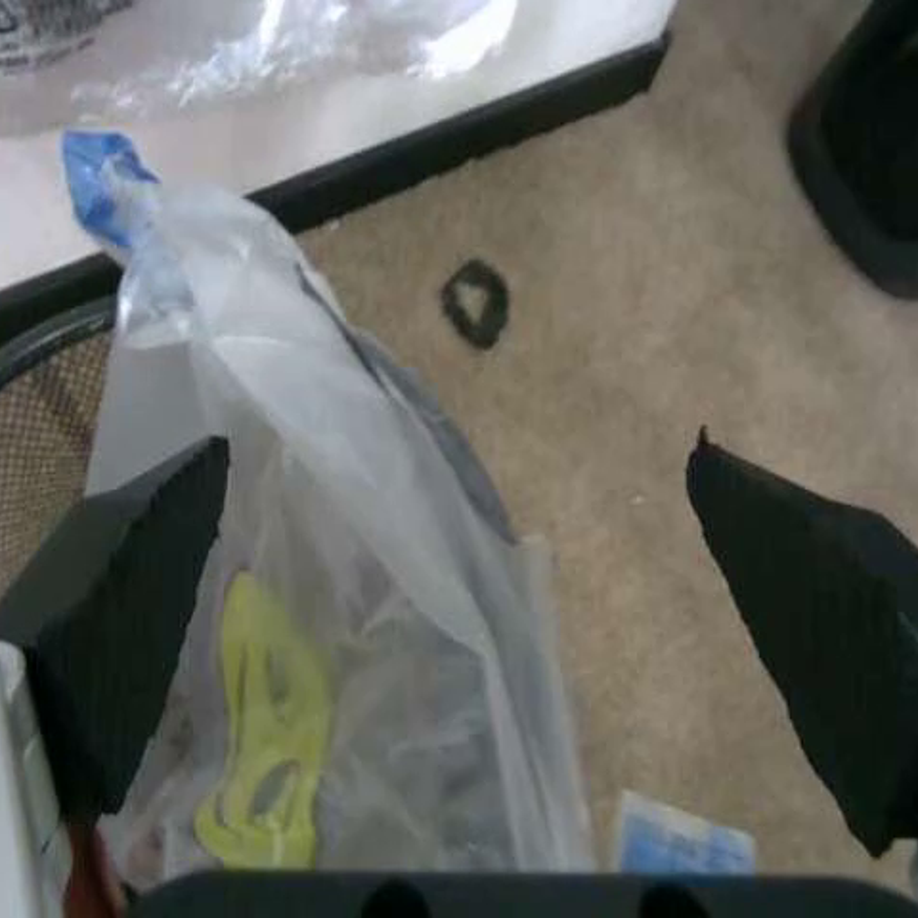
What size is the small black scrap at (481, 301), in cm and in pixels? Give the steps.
True span ≈ 6.2 cm
Endpoints: (455, 328), (503, 280)
Apparent span = √((503 - 455)² + (328 - 280)²) = 68 px
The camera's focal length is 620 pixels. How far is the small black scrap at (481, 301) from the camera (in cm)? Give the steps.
Distance from the camera = focal length · true span / apparent span = 620 · 6.2 / 68 = 56.5 cm
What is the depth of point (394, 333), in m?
0.532
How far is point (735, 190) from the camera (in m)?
0.647
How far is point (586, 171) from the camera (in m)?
0.630
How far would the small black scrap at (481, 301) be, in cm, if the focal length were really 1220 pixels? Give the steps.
Distance from the camera = focal length · true span / apparent span = 1220 · 6.2 / 68 = 111.2 cm
